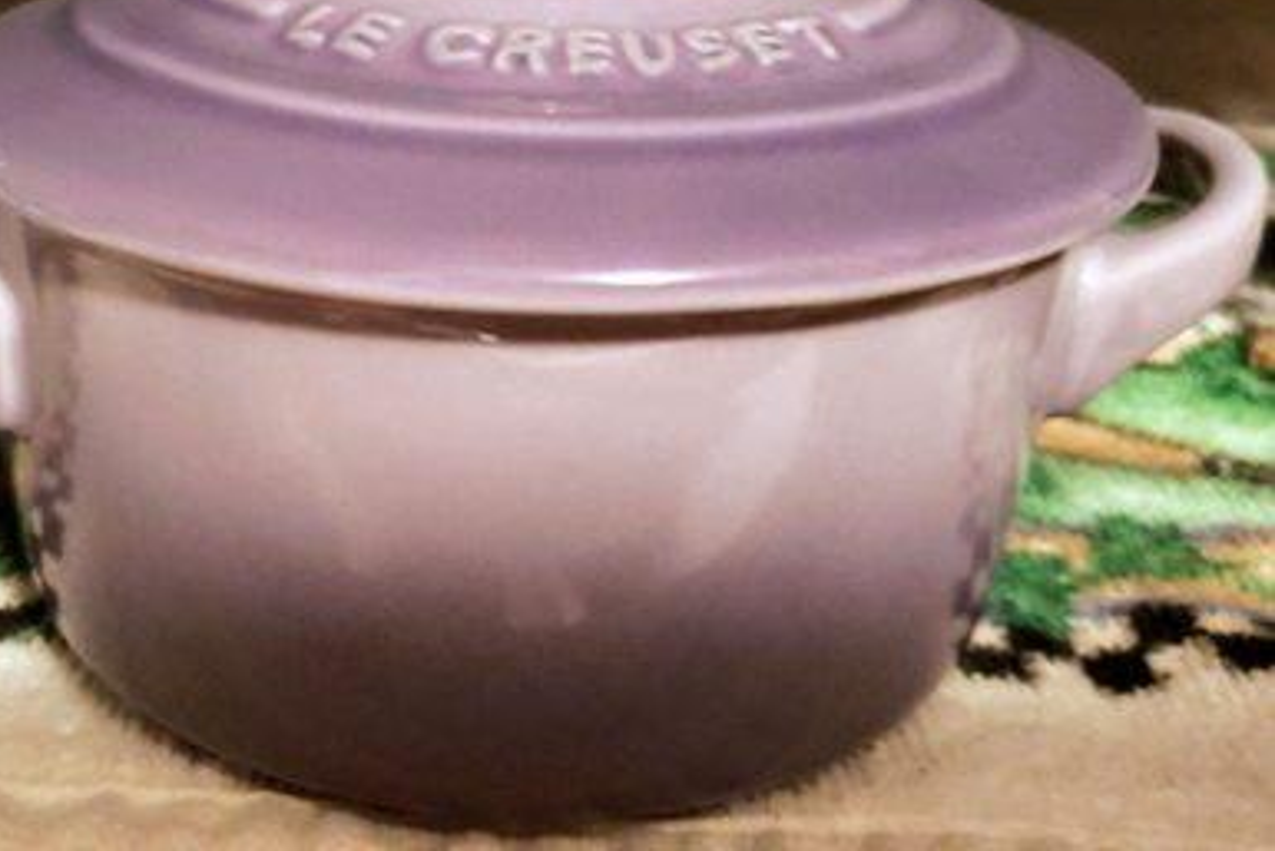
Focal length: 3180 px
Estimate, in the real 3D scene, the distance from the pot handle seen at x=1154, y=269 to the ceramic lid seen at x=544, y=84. Roughly 2.6 inches.
